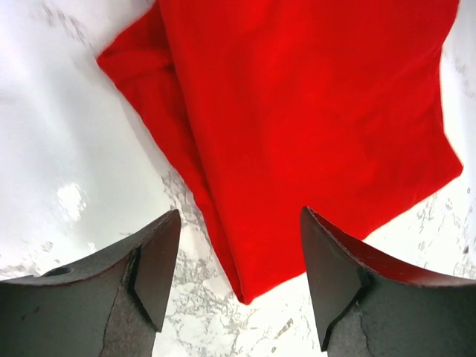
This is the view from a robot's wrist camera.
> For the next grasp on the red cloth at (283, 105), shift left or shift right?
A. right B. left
A. right
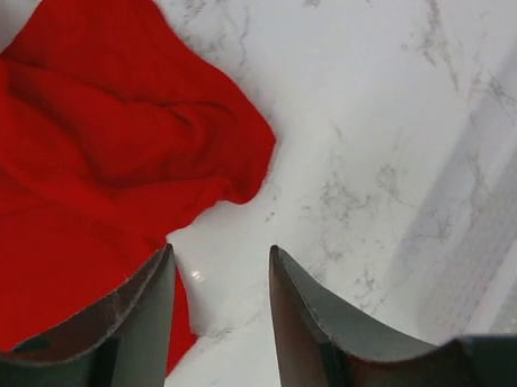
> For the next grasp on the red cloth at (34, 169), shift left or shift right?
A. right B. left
B. left
